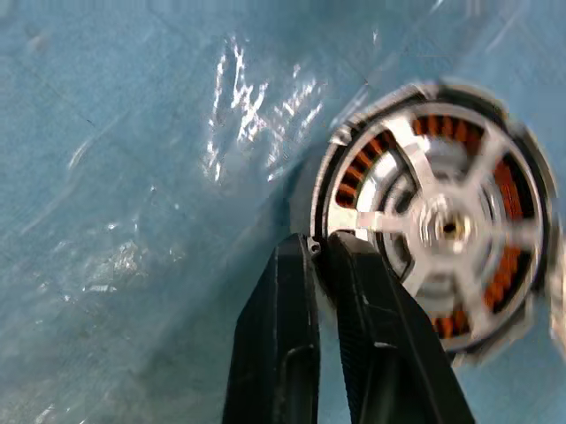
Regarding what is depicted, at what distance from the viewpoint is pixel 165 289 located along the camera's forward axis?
11.8 cm

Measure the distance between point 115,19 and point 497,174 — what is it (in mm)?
130

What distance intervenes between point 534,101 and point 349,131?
134 mm

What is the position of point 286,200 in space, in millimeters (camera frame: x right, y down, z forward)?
(3, -3, 129)

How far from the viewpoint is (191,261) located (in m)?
0.12

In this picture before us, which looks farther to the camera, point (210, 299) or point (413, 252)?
point (210, 299)

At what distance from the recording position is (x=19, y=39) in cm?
10.4

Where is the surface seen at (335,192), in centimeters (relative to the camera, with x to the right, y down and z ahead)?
(1.6, -0.5, 10.1)

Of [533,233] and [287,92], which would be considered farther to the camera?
[287,92]

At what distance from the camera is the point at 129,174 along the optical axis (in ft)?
0.37

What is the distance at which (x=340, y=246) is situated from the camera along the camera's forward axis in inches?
3.33

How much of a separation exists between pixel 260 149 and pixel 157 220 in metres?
0.04

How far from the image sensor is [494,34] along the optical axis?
16.8 centimetres

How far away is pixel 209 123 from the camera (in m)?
0.12

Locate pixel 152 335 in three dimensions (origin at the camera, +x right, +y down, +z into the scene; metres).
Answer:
(-0.042, 0.042, 0.117)

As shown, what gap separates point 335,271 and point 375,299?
0.059 ft

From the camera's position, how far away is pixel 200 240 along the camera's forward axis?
121mm

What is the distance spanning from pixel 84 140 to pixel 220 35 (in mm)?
59

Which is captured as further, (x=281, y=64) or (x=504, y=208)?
(x=281, y=64)

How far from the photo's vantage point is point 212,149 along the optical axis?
0.401ft

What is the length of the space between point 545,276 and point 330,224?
0.07 m
